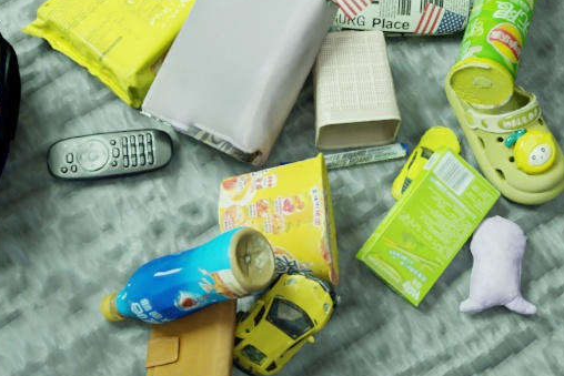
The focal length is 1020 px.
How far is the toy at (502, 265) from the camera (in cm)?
110.6
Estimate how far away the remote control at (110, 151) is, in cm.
111.6
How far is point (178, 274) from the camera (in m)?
0.97
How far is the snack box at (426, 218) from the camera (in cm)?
110.0
